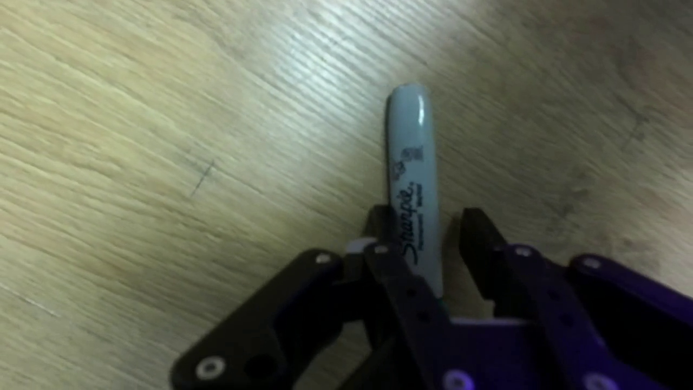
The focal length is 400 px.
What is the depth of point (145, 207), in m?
0.164
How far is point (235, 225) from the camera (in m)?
0.169
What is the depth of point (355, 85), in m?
0.171
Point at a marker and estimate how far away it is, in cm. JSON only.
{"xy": [412, 141], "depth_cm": 15.9}
